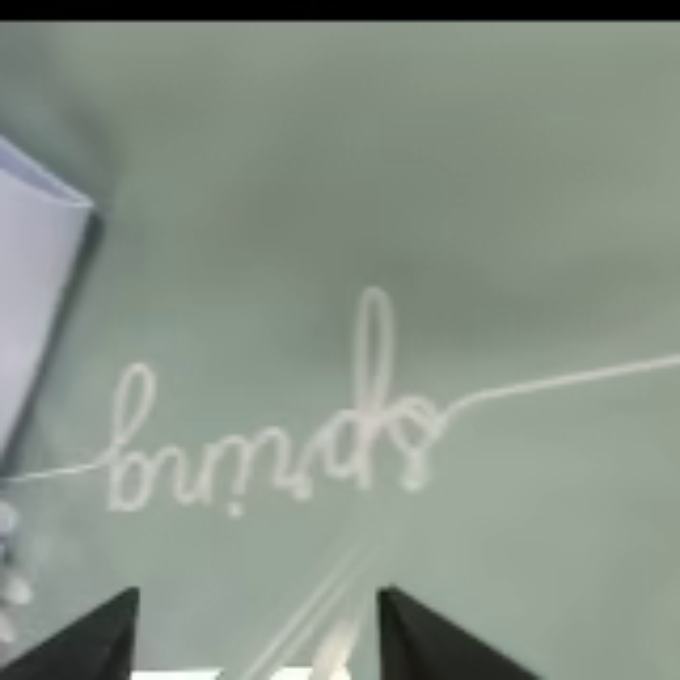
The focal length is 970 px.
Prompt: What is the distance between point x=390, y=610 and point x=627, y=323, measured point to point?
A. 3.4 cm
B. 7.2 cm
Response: B

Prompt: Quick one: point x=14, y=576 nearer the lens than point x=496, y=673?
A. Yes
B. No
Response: B

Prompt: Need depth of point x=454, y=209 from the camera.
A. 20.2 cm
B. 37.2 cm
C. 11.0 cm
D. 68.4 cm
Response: A

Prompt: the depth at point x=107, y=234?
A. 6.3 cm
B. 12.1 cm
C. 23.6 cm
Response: C

